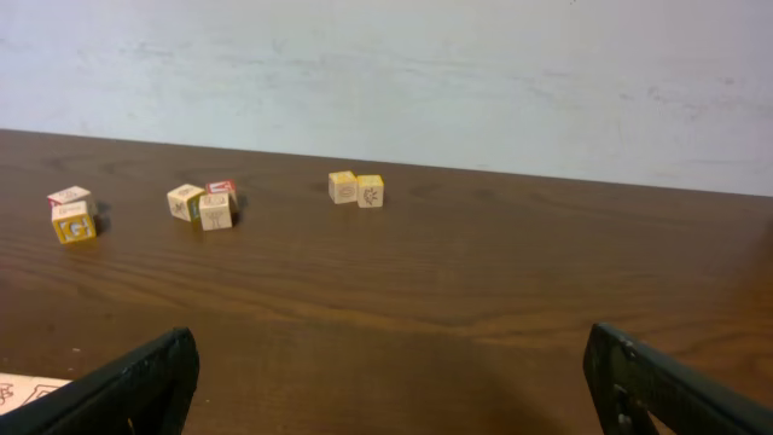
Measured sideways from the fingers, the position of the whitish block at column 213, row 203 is 7.2 inches left.
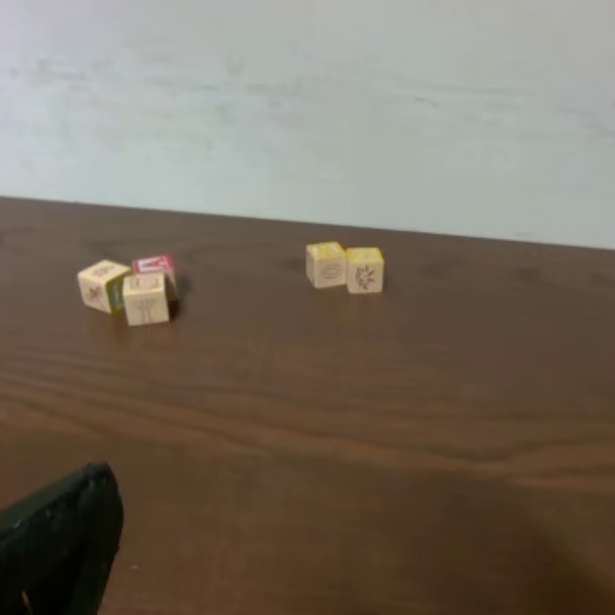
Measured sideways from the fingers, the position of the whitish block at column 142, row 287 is 7.2 inches left.
